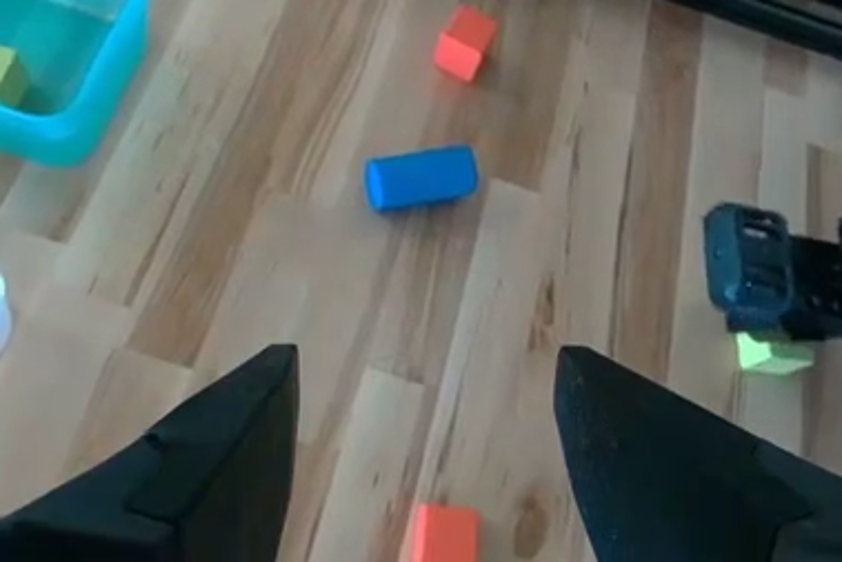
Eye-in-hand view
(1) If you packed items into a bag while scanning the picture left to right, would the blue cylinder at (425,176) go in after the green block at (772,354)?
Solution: no
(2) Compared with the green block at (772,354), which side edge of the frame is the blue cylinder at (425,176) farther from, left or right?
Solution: right
